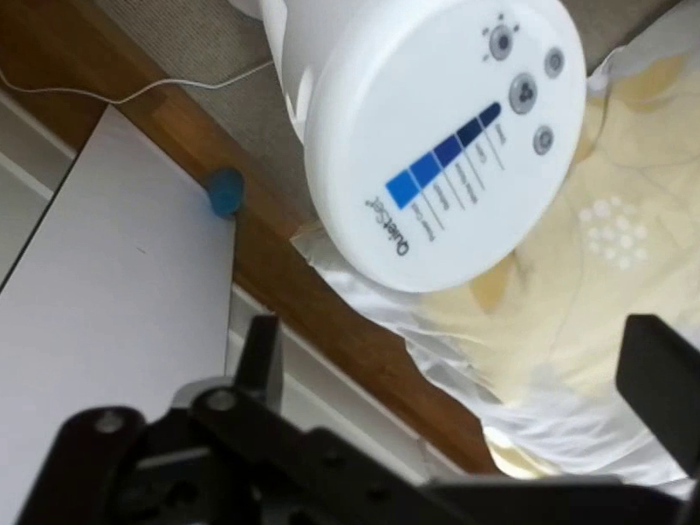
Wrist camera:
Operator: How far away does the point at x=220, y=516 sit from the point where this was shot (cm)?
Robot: Around 11.4 cm
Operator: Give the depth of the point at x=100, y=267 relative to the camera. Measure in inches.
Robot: Around 33.0 in
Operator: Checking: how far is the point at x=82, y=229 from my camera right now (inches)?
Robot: Around 33.5 in
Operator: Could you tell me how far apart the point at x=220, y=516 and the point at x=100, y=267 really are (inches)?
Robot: Around 31.1 in
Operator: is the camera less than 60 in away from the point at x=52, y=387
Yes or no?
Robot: Yes
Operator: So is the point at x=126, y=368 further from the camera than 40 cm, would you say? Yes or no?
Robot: Yes
